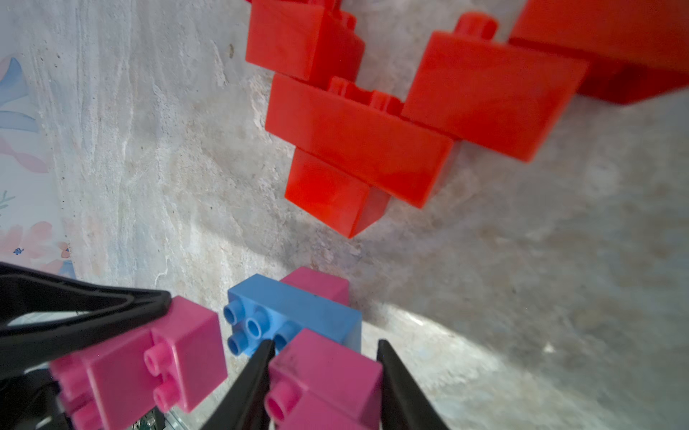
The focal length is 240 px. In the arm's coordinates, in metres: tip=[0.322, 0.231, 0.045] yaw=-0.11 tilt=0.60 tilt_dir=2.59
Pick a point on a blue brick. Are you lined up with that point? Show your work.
Blue brick: pixel (269, 309)
Spot straight below the gripper: (332, 353)
Error right in the image ≈ -0.028 m
Error up in the image ≈ 0.011 m
Image right, in the arm's axes = (cos(yaw), sin(yaw)) = (cos(-0.11), sin(-0.11)) = (0.994, -0.110)
Image up, in the arm's axes = (-sin(yaw), cos(yaw)) = (0.110, 0.994)
Move = error right × image right + error up × image up = -0.028 × (0.994, -0.110) + 0.011 × (0.110, 0.994) = (-0.027, 0.014) m
Goal = tip + move = (0.322, 0.231) + (-0.027, 0.014) = (0.295, 0.245) m
Distance to move = √((-0.027)² + 0.014²) = 0.030 m
Lined up (within 0.02 m)? 0.030 ≥ 0.02, so no
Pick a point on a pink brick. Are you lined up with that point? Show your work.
Pink brick: pixel (317, 368)
Spot straight below the gripper: (332, 353)
Error right in the image ≈ 0.005 m (as if seen from straight overhead; perspective puts the point's pixel left of the landing spot)
Error up in the image ≈ 0.010 m (as if seen from straight overhead; perspective puts the point's pixel below the landing spot)
Image right, in the arm's axes = (cos(yaw), sin(yaw)) = (cos(-0.11), sin(-0.11)) = (0.994, -0.110)
Image up, in the arm's axes = (-sin(yaw), cos(yaw)) = (0.110, 0.994)
Move = error right × image right + error up × image up = 0.005 × (0.994, -0.110) + 0.010 × (0.110, 0.994) = (0.006, 0.009) m
Goal = tip + move = (0.322, 0.231) + (0.006, 0.009) = (0.328, 0.240) m
Distance to move = √(0.006² + 0.009²) = 0.011 m
Lined up (within 0.02 m)? 0.011 < 0.02, so yes
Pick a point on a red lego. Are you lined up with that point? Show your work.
Red lego: pixel (491, 93)
Spot straight below the gripper: (332, 353)
Error right in the image ≈ 0.042 m
Error up in the image ≈ 0.084 m
Image right, in the arm's axes = (cos(yaw), sin(yaw)) = (cos(-0.11), sin(-0.11)) = (0.994, -0.110)
Image up, in the arm's axes = (-sin(yaw), cos(yaw)) = (0.110, 0.994)
Move = error right × image right + error up × image up = 0.042 × (0.994, -0.110) + 0.084 × (0.110, 0.994) = (0.051, 0.079) m
Goal = tip + move = (0.322, 0.231) + (0.051, 0.079) = (0.373, 0.310) m
Distance to move = √(0.051² + 0.079²) = 0.094 m
Lined up (within 0.02 m)? 0.094 ≥ 0.02, so no
